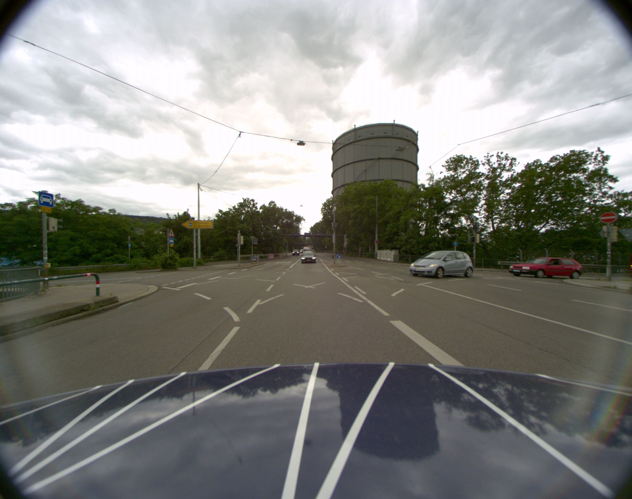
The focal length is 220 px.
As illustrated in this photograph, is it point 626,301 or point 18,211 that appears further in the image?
point 18,211

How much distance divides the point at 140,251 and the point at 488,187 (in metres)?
47.7

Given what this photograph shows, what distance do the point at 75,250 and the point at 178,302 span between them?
24.5 meters

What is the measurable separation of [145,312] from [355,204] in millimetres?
38267

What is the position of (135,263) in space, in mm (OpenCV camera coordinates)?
(-19946, 1311, 24350)

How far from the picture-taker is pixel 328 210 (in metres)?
59.7

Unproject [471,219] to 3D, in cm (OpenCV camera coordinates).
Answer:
(2014, -430, 2905)

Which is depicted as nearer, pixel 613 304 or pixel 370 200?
pixel 613 304

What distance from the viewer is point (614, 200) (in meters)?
26.3

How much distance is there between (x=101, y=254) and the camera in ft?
75.8

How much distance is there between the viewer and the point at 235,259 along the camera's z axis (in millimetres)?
37175

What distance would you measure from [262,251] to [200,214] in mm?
17194

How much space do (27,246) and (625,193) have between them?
2534 inches

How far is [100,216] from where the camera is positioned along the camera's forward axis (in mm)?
24092

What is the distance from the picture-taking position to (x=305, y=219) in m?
61.0

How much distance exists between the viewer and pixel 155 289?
1022 cm

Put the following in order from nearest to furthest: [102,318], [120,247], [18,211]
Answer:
[102,318]
[18,211]
[120,247]

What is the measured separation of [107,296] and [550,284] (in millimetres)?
20197

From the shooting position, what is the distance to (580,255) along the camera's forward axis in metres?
24.3

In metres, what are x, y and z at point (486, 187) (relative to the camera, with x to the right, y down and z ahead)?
(23.75, -9.11, 31.08)

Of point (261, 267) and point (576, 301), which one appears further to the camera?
point (261, 267)

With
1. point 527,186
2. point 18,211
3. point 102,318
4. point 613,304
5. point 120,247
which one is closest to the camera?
point 102,318

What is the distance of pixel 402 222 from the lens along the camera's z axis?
89.0 feet
